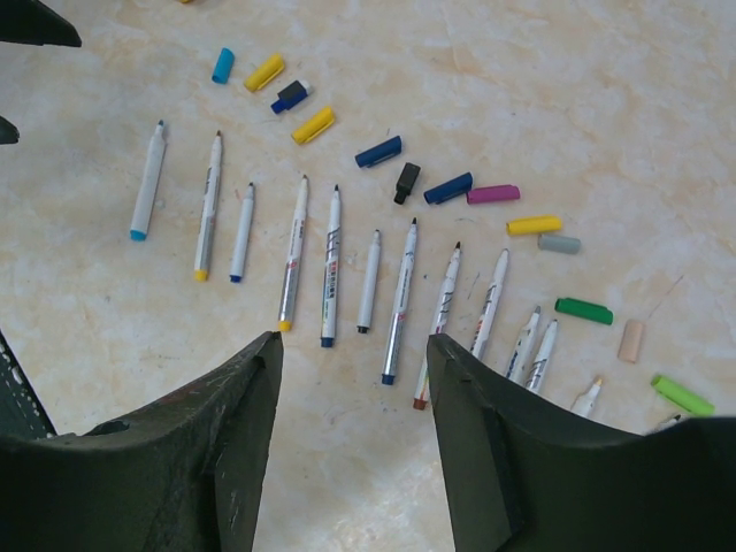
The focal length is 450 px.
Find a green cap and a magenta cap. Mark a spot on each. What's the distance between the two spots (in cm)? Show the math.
Green cap: at (568, 305), depth: about 34.7 cm
Magenta cap: at (507, 192), depth: about 36.7 cm
Offset across the image: about 10.0 cm
Depth offset = 36.7 - 34.7 = 2.0 cm
Total distance = sqrt(offset across the image^2 + depth offset^2) = sqrt(10.0^2 + 2.0^2) = 10.2 cm
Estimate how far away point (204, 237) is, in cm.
36.8
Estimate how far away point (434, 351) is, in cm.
14.4
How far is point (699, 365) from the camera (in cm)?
34.2
